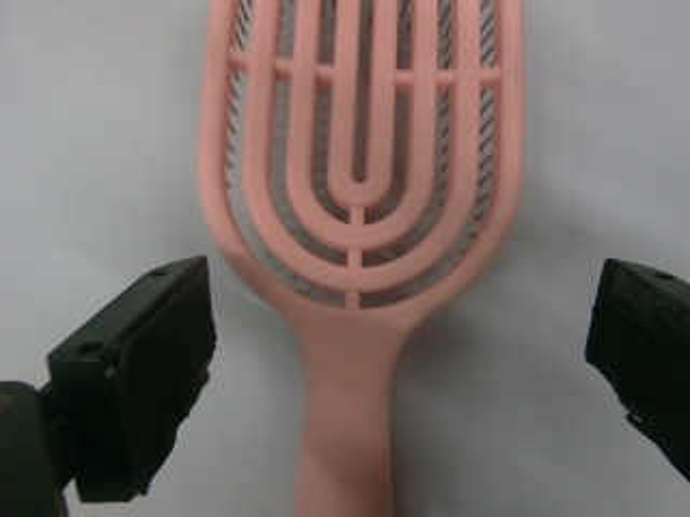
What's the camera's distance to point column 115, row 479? 6.6cm.
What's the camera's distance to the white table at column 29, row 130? 13.9cm.
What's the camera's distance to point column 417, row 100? 10.7cm.
